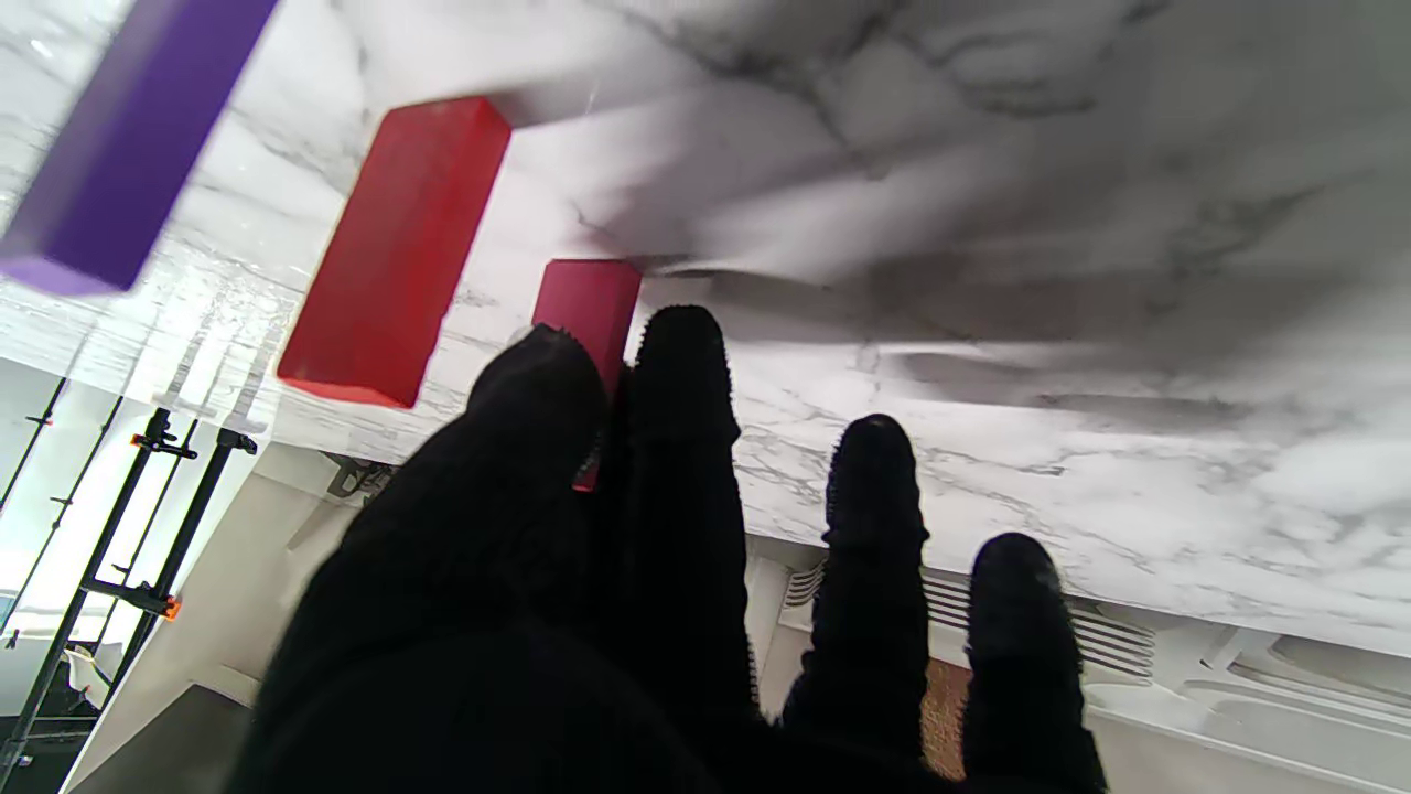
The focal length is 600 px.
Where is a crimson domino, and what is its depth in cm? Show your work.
Position in the image: (589, 302)
Endpoints: (533, 309), (628, 331)
Apparent size = √((628 − 533)² + (331 − 309)²) = 98 px
True size ≈ 2.0 cm
Depth = focal length × true size / apparent size = 600 × 2.0 / 98 = 12.2 cm
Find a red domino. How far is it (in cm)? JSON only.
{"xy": [397, 248], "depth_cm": 7.4}
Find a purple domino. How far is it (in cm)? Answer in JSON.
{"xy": [121, 143], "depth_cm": 5.1}
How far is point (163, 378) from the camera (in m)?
0.466
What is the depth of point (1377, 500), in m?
0.135
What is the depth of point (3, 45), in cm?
9.4
